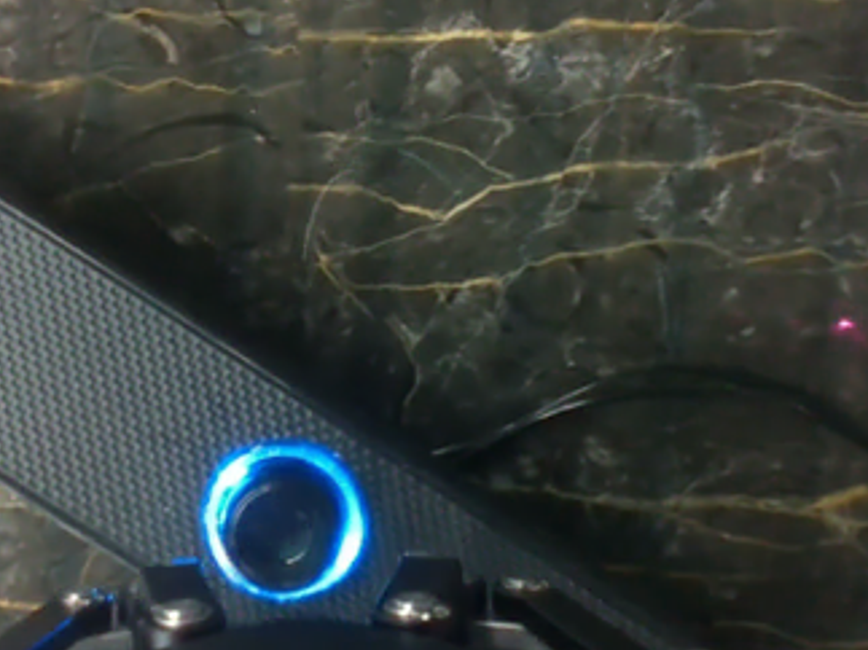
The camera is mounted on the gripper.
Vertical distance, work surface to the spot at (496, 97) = 0.000 m
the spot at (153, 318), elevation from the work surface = 0.055 m
